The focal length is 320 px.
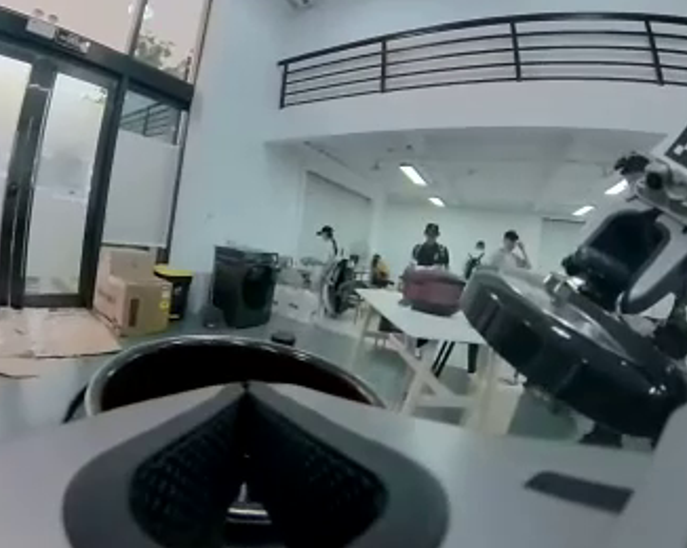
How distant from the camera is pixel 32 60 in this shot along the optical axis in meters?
1.499

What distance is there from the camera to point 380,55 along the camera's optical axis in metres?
3.579

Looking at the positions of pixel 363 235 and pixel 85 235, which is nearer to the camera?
pixel 85 235

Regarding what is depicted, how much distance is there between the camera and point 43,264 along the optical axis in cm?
209.1

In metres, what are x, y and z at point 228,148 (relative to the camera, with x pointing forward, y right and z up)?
(3.632, -1.405, 1.600)

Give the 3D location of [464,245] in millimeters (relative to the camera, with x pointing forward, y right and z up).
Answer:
(6970, 2603, 563)

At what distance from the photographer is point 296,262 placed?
18.067 feet

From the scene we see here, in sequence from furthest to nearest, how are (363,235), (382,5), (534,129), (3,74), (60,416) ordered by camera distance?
1. (363,235)
2. (382,5)
3. (534,129)
4. (3,74)
5. (60,416)

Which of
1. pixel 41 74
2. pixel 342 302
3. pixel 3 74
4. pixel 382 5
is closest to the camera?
pixel 3 74

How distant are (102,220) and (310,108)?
2993mm

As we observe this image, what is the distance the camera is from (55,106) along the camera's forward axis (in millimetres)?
1831

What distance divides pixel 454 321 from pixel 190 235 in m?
2.948

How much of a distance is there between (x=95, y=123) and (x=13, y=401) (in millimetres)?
2646

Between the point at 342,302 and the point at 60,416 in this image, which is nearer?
the point at 60,416

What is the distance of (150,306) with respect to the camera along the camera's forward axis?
245.7 centimetres

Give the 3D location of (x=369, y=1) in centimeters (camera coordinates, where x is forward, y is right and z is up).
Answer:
(358.6, 61.5, 370.3)

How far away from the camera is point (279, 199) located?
4.759 m

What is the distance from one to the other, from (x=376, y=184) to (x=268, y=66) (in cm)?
380.6

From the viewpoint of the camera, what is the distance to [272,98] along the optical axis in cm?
416.0

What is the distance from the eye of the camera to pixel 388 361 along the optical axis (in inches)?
132.54

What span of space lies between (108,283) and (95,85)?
2031 millimetres

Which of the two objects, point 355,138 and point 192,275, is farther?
point 355,138

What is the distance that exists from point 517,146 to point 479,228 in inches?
133.31
